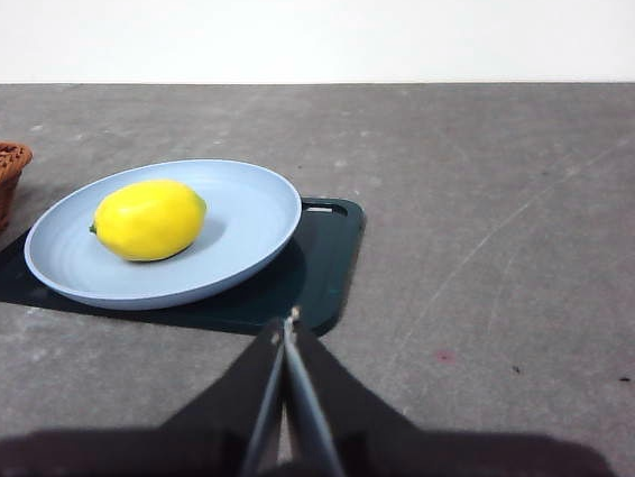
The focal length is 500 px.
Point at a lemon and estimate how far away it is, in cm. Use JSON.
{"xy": [149, 219], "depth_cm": 33.8}
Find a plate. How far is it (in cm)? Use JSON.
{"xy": [251, 202], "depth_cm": 41.8}
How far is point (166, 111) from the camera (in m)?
0.687
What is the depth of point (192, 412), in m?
0.084
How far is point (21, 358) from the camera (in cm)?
30.6
